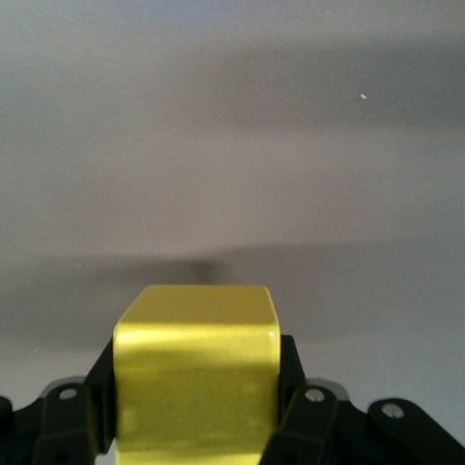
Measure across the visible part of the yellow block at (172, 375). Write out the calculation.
Real span ≈ 5.0 cm
Endpoints: (115, 375), (277, 375)
Span in pixels = 277 - 115 = 162 px
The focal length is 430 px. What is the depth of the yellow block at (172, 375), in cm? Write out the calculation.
Depth = focal length · real span / span in pixels = 430 · 5.0 / 162 = 13.3 cm
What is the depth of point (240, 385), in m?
0.132
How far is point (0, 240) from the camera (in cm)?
18.6
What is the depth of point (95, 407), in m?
0.122
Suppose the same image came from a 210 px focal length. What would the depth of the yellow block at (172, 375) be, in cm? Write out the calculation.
Depth = focal length · real span / span in pixels = 210 · 5.0 / 162 = 6.5 cm
